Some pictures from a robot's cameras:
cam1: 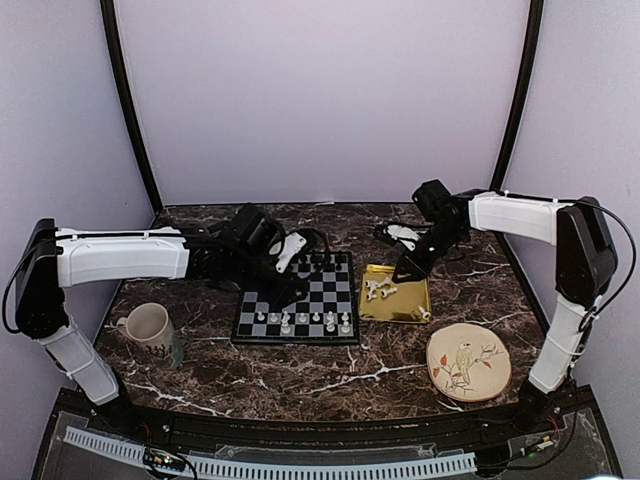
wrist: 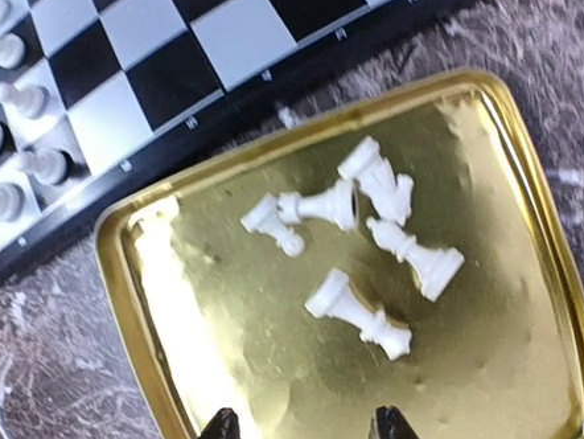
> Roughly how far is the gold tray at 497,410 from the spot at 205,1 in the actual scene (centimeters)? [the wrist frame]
20.4
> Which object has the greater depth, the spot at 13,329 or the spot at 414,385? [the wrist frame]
spot at 13,329
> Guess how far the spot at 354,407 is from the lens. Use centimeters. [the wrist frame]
17.1
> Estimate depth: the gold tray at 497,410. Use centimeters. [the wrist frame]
16.3
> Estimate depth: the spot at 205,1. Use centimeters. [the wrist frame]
16.4
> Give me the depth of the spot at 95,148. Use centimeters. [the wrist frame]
17.1
